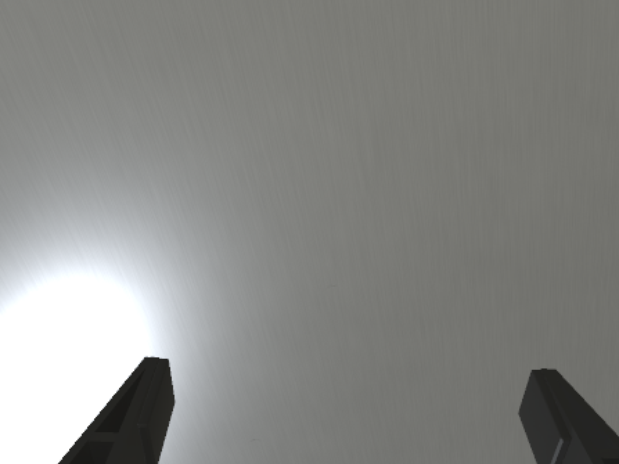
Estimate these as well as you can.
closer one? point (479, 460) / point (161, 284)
point (161, 284)

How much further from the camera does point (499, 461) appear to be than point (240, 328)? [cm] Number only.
5.0

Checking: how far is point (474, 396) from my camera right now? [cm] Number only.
30.3

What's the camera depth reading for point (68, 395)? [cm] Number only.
30.3

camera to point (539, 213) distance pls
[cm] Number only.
24.6

